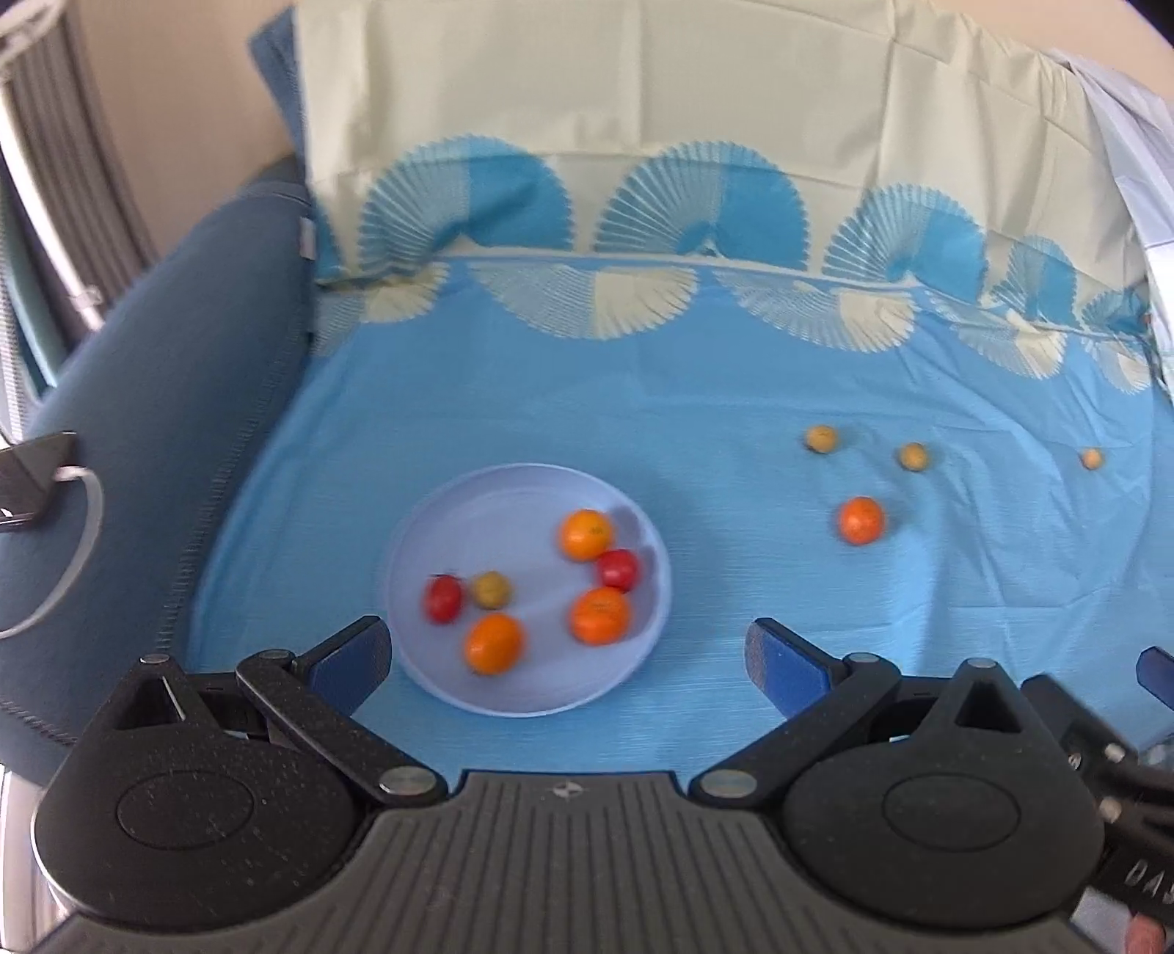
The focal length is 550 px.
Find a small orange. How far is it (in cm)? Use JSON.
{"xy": [495, 643], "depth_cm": 32.6}
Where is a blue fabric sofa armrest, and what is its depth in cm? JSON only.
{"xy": [173, 398], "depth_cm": 35.0}
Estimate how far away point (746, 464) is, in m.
0.446
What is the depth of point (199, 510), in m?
0.369
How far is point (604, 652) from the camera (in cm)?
34.3
